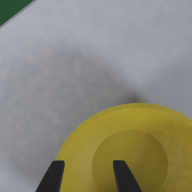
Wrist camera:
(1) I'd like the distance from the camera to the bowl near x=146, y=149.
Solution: 20.3 centimeters.
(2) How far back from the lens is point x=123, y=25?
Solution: 19.2 centimeters.
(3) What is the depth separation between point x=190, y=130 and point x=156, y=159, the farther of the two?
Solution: 2.8 centimeters.
